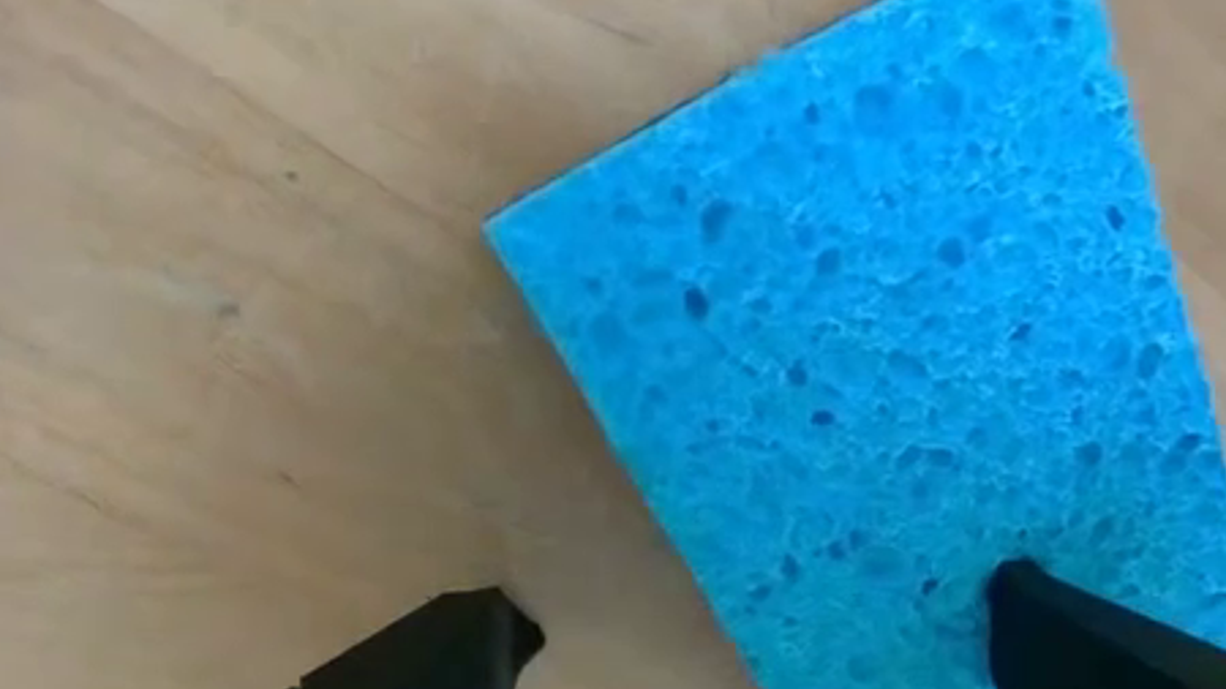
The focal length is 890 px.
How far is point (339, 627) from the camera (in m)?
0.106
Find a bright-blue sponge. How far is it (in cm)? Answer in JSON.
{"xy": [845, 276], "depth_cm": 8.9}
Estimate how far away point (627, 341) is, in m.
0.088
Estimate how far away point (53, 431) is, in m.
0.097
